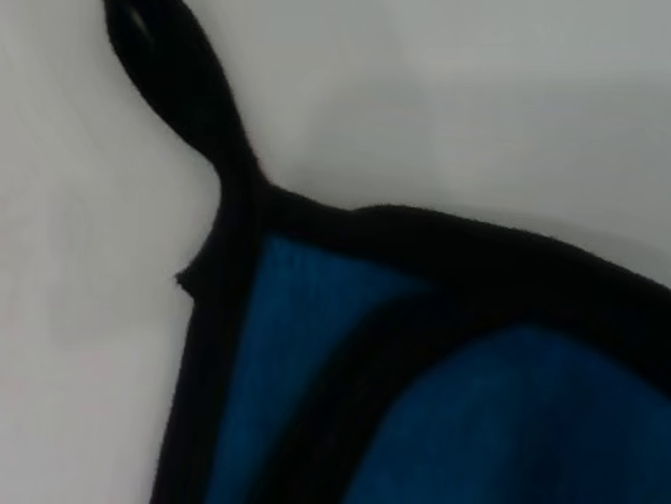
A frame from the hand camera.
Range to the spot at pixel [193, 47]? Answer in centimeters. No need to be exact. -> 18 centimeters.
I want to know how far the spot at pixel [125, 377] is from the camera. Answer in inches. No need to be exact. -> 7 inches.
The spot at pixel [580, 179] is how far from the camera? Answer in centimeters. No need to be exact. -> 21 centimeters.
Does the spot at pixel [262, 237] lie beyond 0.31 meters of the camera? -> Nope.
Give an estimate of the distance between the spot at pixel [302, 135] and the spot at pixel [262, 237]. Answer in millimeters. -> 21 millimeters.
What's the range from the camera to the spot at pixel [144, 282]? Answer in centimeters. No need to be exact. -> 19 centimeters.
